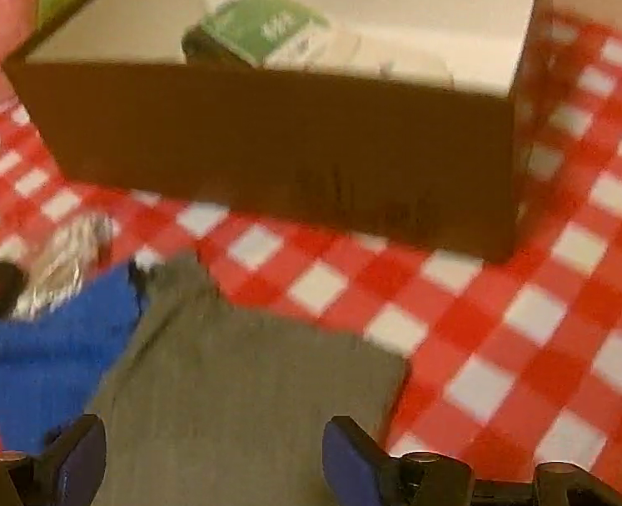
(1) So how far away from us is the spot at pixel 583,314 in this picture, in mm? No need to be exact.
Solution: 313 millimetres
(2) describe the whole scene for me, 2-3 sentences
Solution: An open brown box with a pale inside sits at the top of the view, holding something with a green and white label. In front of it are a grey cloth, a blue cloth and a shiny, pale bundle off to the left. Two dark gripper fingers reach in from the bottom edge, and everything is on a red and white checked covering.
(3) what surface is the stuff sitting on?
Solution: A red and white checked tablecloth
(4) Say how far the brown box located at 283,146 is from the grey cloth located at 241,438. Use mm. No need to be exact.
Solution: 157 millimetres
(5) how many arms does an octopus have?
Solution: Eight
(6) The spot at pixel 365,308 closer than 200 millimetres to the lens? Write 1 for yes and 0 for no.
Solution: 0
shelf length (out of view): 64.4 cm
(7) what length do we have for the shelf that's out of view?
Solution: The shelf is listed as 64.4 cm long.
(8) camera to the grey cloth located at 241,438 distance pls
Use mm. No need to be exact.
Solution: 281 millimetres
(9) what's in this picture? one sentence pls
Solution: A gripper is over a grey cloth and a blue cloth, with an open brown box behind them on a red and white checked surface.
